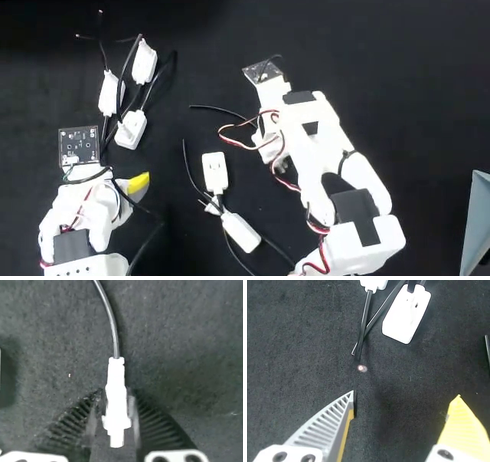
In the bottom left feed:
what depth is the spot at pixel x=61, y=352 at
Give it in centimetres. 11.3 cm
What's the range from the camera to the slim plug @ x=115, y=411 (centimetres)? 11.6 cm
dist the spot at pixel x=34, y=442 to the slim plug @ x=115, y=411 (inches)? 1.8 in
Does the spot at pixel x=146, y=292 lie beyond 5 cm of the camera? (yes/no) yes
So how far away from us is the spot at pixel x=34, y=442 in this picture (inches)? 3.4 in
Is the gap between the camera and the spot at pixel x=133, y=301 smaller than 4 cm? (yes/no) no
